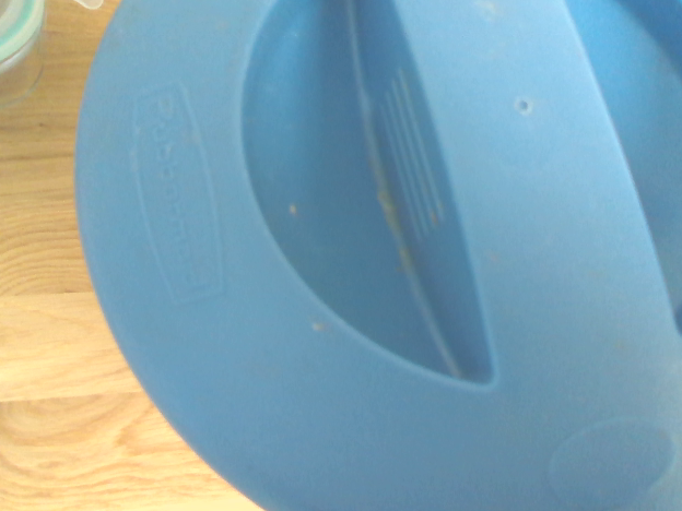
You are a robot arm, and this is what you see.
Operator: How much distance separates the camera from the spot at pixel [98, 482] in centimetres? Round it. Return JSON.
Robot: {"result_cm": 31}
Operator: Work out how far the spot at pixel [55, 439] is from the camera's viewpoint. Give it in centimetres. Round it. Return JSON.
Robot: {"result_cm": 32}
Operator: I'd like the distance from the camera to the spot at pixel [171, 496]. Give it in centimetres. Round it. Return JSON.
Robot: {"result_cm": 32}
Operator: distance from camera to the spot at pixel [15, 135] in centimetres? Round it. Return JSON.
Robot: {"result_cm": 35}
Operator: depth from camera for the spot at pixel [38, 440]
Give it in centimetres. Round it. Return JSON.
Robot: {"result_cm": 31}
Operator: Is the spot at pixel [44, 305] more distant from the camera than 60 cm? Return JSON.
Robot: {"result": false}
